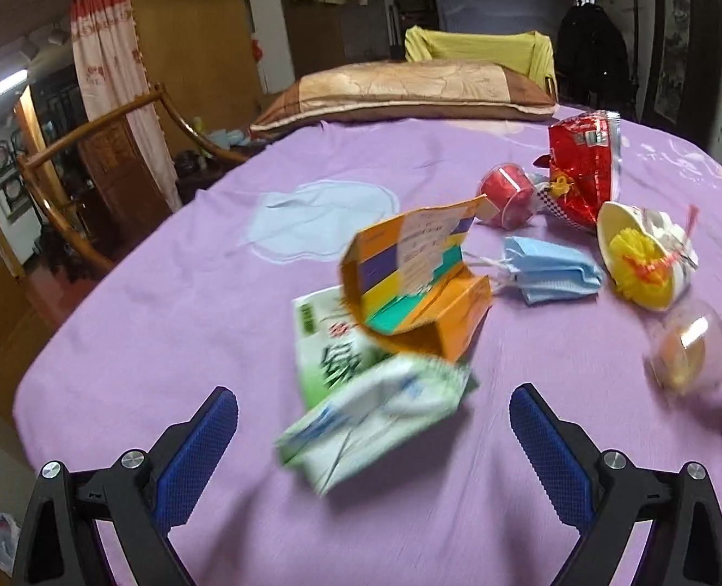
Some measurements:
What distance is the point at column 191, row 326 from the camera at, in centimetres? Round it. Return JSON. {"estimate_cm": 22}
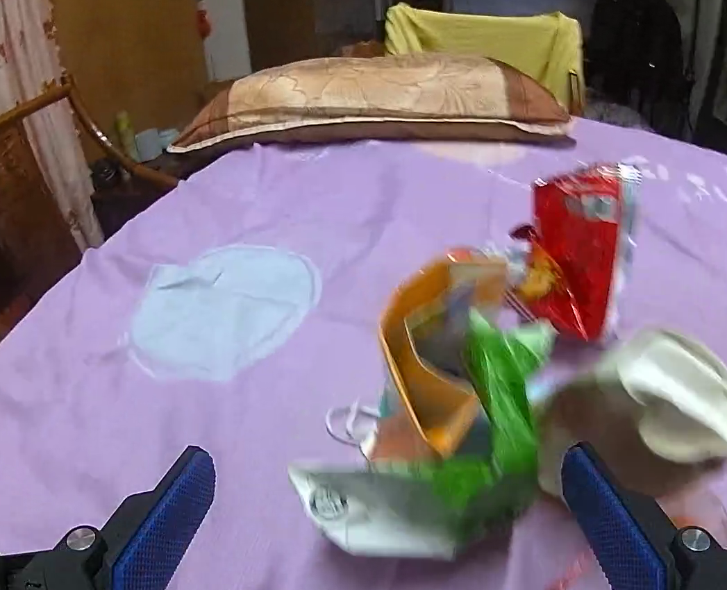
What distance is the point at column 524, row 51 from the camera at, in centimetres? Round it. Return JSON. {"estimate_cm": 105}
